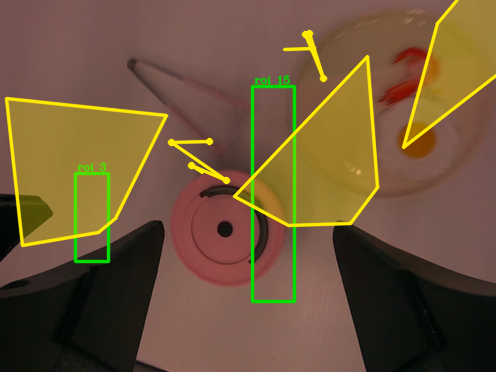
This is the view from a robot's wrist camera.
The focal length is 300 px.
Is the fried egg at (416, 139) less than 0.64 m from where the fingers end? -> Yes
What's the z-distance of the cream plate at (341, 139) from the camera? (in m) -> 0.350 m
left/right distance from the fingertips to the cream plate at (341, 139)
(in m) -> 0.107 m to the right
